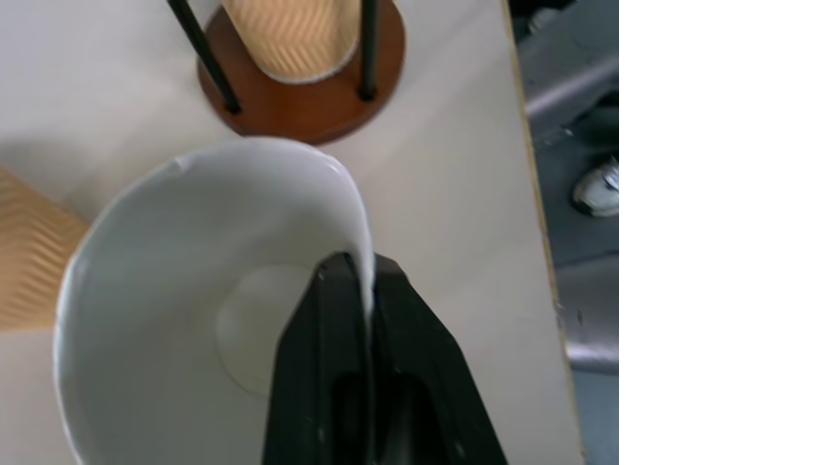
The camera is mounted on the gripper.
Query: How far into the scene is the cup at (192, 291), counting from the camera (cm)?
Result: 11.8
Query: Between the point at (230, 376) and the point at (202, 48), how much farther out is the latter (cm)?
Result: 2.6
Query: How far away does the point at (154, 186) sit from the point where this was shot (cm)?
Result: 8.0
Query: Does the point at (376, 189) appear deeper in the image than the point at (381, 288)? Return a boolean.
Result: True
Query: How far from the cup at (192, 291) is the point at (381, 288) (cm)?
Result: 6.8
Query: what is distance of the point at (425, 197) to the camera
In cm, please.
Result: 17.6
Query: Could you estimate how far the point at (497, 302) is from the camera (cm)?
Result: 16.2
